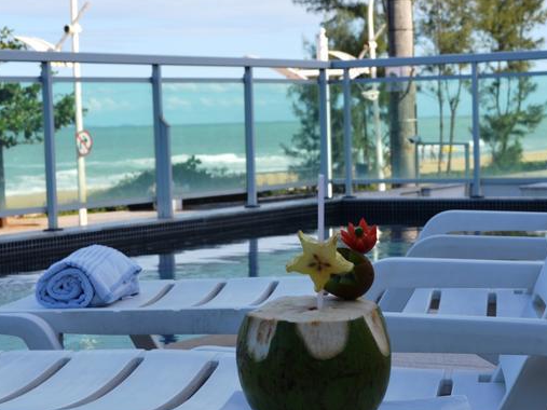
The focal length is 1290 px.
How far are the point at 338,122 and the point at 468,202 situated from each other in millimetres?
1549

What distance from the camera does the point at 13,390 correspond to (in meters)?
2.20

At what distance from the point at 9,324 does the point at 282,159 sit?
8640 mm

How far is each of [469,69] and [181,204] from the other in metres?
3.03

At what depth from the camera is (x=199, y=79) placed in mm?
10619

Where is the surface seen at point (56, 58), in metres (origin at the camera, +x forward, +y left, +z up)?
(9.12, 1.53, 1.03)

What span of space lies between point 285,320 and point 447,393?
90 cm

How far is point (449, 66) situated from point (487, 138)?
89 centimetres

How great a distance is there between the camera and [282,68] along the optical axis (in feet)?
38.4

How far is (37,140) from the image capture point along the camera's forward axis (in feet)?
30.3

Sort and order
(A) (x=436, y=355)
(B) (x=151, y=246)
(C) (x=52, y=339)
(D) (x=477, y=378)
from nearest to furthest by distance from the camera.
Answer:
(D) (x=477, y=378)
(C) (x=52, y=339)
(A) (x=436, y=355)
(B) (x=151, y=246)

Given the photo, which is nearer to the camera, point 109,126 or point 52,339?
point 52,339

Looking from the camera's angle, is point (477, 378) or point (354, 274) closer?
point (354, 274)

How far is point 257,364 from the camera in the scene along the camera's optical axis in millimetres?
1409

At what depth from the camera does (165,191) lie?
10201mm

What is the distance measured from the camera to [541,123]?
11.2m

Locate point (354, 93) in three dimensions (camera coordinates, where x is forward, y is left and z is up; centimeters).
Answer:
(1205, -75, 103)

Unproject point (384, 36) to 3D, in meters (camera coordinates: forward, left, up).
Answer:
(51.01, -4.34, 6.60)

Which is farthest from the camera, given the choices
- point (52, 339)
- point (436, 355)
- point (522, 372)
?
point (436, 355)

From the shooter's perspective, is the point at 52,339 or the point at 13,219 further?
the point at 13,219

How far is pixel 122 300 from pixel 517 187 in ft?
28.0

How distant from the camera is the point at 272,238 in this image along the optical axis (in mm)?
10017

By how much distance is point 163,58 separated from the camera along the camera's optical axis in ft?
33.0
